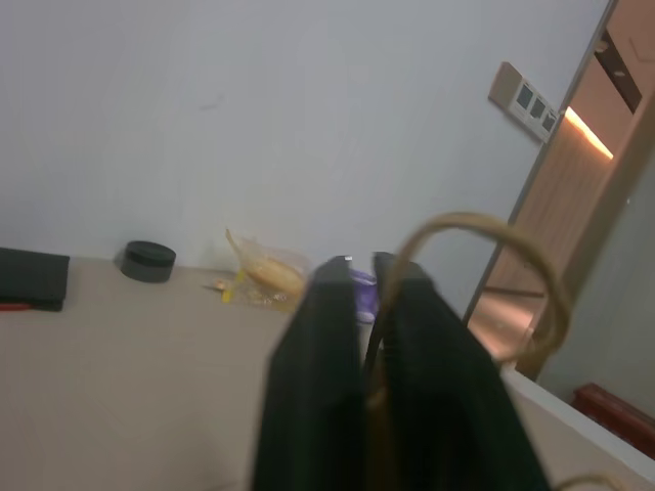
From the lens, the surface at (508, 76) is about 85 centimetres away.
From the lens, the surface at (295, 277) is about 58 centimetres away.
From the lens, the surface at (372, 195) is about 81 centimetres away.
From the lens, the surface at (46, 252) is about 49 centimetres away.
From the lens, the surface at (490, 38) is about 81 centimetres away.
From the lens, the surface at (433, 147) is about 85 centimetres away.
